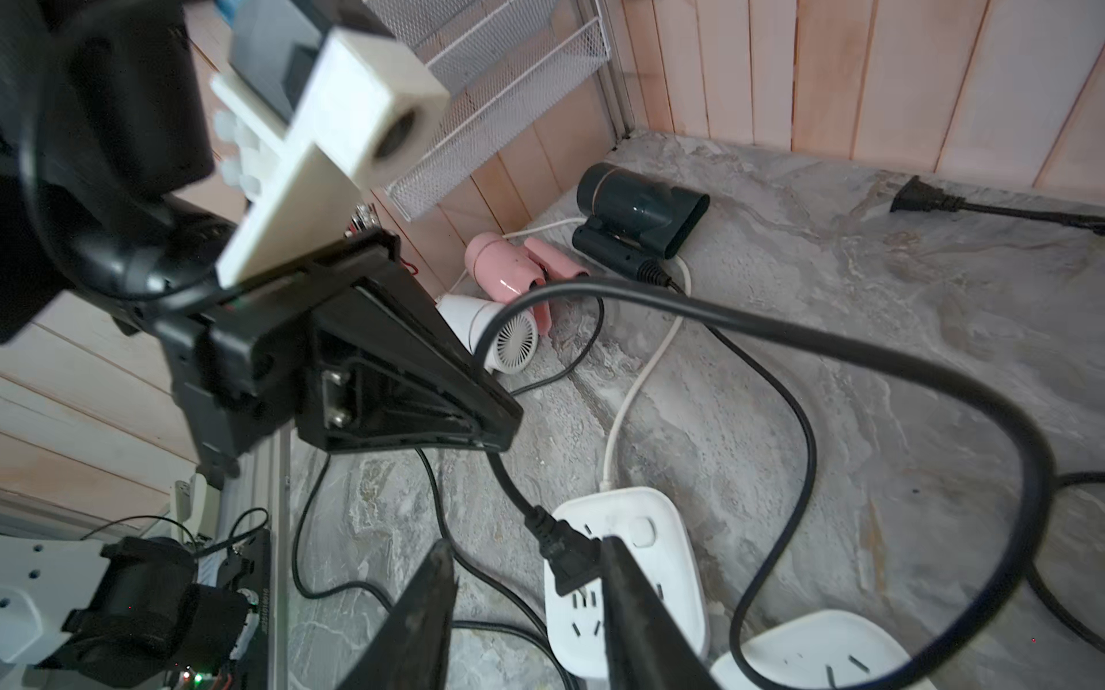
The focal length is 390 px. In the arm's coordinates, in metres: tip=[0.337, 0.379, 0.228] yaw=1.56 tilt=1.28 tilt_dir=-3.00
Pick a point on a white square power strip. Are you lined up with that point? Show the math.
White square power strip: at (635, 513)
Where the gripper would land, going straight down: (693, 673)
Error right in the picture ~ -0.011 m
Error up in the picture ~ 0.077 m
Picture right, in the arm's axes = (cos(yaw), sin(yaw)) = (cos(1.56), sin(1.56)) = (0.011, 1.000)
Picture up, in the arm's axes = (-sin(yaw), cos(yaw)) = (-1.000, 0.011)
Move = error right * picture right + error up * picture up = -0.011 * (0.011, 1.000) + 0.077 * (-1.000, 0.011) = (-0.077, -0.010) m
Goal = tip + move = (0.337, 0.379) + (-0.077, -0.010) = (0.260, 0.369) m
Distance to move = sqrt((-0.077)**2 + (-0.010)**2) = 0.078 m
Lined up (within 0.02 m)? 0.078 >= 0.02, so no
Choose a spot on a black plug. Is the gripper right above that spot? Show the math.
Black plug: at (918, 197)
Where the gripper would land, going straight down: (693, 673)
Error right in the picture ~ 0.262 m
Error up in the picture ~ 0.276 m
Picture right, in the arm's axes = (cos(yaw), sin(yaw)) = (cos(1.56), sin(1.56)) = (0.011, 1.000)
Picture up, in the arm's axes = (-sin(yaw), cos(yaw)) = (-1.000, 0.011)
Move = error right * picture right + error up * picture up = 0.262 * (0.011, 1.000) + 0.276 * (-1.000, 0.011) = (-0.273, 0.265) m
Goal = tip + move = (0.337, 0.379) + (-0.273, 0.265) = (0.064, 0.644) m
Distance to move = sqrt((-0.273)**2 + 0.265**2) = 0.380 m
Lined up (within 0.02 m)? 0.380 >= 0.02, so no
